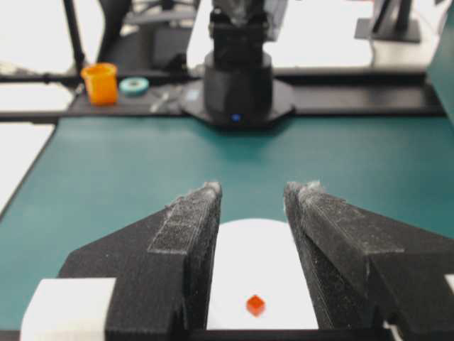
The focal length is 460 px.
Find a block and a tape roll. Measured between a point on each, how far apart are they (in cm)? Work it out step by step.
Block: at (255, 305), depth ≈ 42.8 cm
Tape roll: at (133, 86), depth ≈ 79.6 cm
Gap in the image plane ≈ 33.2 cm
Depth gap = 79.6 - 42.8 = 36.8 cm
Distance = √(gap in the image plane² + depth gap²) = √(33.2² + 36.8²) = 49.6 cm
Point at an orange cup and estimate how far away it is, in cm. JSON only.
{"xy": [99, 84], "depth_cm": 73.9}
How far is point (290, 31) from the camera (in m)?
1.149
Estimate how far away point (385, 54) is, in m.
1.035
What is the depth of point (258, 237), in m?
0.475
